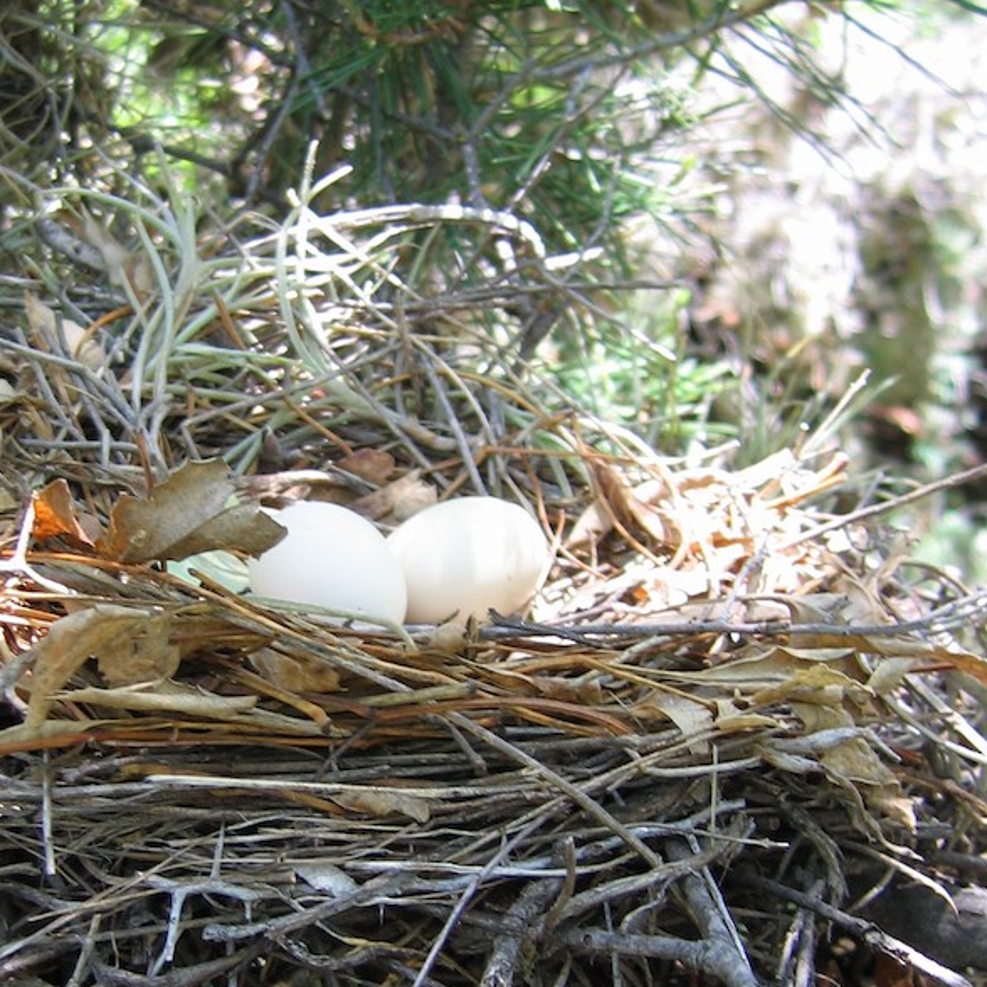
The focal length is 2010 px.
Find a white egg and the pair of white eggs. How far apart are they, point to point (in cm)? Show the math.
White egg: pixel (469, 560), depth ~ 48.0 cm
Pair of white eggs: pixel (406, 562), depth ~ 49.0 cm
Offset in the image plane ~ 1.5 cm
Depth offset = 49.0 - 48.0 = 1.0 cm
Distance = sqrt(offset in the image plane**2 + depth offset**2) = sqrt(1.5**2 + 1.0**2) = 1.8 cm
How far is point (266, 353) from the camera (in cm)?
52.1
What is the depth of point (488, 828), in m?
0.42
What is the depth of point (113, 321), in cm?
52.5
